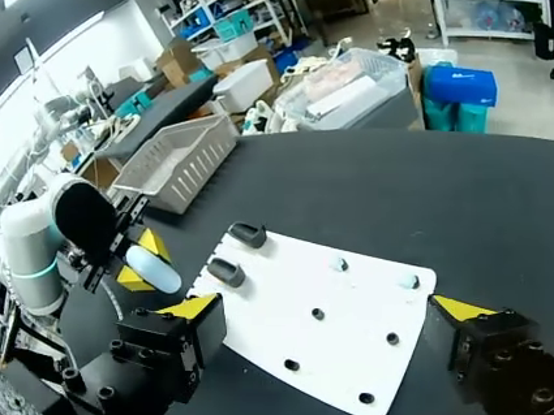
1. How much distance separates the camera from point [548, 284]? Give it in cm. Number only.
15.9
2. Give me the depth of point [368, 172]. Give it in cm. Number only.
37.7
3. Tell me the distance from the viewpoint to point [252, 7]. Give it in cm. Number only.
308.8
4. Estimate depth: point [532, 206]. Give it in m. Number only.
0.213
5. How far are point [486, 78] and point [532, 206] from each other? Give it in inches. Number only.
43.1
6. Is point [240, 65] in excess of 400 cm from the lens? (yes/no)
no
